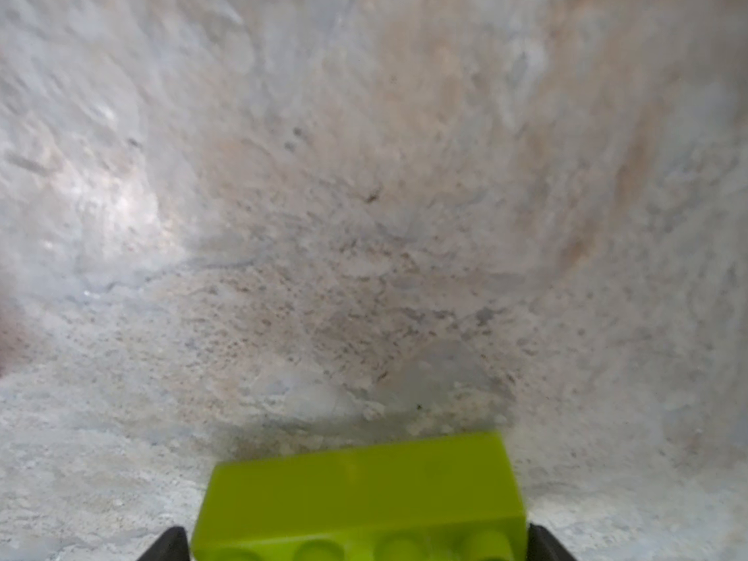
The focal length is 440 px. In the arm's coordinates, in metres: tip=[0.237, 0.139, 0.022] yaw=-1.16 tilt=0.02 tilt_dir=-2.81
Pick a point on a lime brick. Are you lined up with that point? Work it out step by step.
Lime brick: pixel (366, 492)
Spot straight below the gripper: (351, 546)
Gap right in the image ≈ 0.003 m
Gap up in the image ≈ 0.016 m
Image right, in the arm's axes = (cos(yaw), sin(yaw)) = (cos(-1.16), sin(-1.16)) = (0.399, -0.917)
Image up, in the arm's axes = (-sin(yaw), cos(yaw)) = (0.917, 0.399)
Move = gap right * image right + gap up * image up = 0.003 * (0.399, -0.917) + 0.016 * (0.917, 0.399) = (0.016, 0.004) m
Target = tip + move = (0.237, 0.139) + (0.016, 0.004) = (0.253, 0.143) m
Length of the move = sqrt(0.016^2 + 0.004^2) = 0.016 m
Lined up (within 0.02 m)? 0.016 < 0.02, so yes
